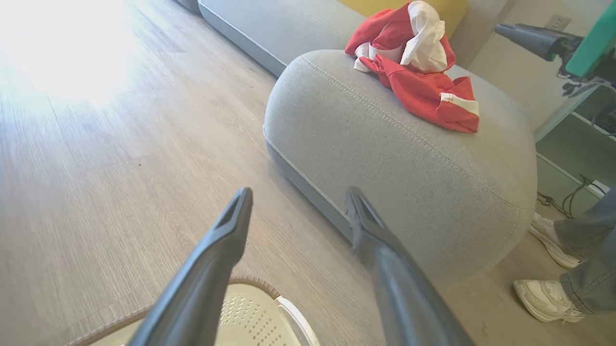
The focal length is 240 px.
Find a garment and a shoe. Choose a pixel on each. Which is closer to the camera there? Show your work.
Garment: pixel (398, 43), depth ≈ 41.0 cm
Shoe: pixel (542, 294), depth ≈ 63.4 cm
Depths: 41.0 < 63.4
Closer: garment
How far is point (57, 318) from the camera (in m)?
0.331
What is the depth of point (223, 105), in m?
0.868
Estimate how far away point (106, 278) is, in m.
0.390
